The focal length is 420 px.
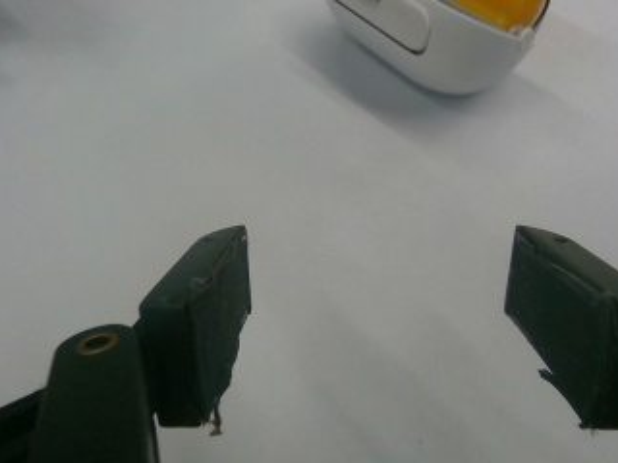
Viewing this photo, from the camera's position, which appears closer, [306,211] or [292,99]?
[306,211]

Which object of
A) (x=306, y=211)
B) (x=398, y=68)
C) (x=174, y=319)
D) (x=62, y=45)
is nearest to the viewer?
(x=174, y=319)

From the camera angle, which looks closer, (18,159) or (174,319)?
(174,319)

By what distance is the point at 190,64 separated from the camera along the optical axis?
0.879 feet

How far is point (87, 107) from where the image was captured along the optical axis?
0.254m

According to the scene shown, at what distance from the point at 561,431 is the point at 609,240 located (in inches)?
3.63

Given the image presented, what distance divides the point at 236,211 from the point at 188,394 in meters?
0.141

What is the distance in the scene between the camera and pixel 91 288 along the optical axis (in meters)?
0.192

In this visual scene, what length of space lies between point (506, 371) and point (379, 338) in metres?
0.051

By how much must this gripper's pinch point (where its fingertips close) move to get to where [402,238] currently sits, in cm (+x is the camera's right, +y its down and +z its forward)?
(2.6, -0.3, 8.1)

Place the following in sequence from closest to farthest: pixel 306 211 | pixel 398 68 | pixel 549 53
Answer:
1. pixel 306 211
2. pixel 398 68
3. pixel 549 53

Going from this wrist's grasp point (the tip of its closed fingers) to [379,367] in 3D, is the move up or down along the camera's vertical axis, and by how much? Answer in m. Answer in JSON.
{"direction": "down", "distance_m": 0.047}

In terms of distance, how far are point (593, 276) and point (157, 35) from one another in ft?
0.979

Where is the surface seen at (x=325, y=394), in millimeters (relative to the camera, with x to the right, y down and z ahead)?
(7, 62, 160)

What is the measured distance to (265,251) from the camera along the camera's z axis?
194 millimetres

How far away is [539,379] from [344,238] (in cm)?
9.9

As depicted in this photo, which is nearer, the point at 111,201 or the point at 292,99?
the point at 111,201

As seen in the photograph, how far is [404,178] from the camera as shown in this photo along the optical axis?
21.0 centimetres

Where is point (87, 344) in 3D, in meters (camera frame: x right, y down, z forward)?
(-0.035, 0.018, 0.069)

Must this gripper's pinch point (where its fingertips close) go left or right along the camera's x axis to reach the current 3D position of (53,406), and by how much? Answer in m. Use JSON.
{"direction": "left", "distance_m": 0.051}

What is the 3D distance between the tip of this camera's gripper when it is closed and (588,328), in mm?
53

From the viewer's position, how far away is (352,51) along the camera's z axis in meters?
0.266

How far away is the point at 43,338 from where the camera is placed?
7.15 inches

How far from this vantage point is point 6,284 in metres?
0.196

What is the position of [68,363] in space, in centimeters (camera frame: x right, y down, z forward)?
(-3.5, 1.9, 6.4)

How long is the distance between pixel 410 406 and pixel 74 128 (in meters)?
0.228

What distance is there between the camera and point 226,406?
6.33 inches
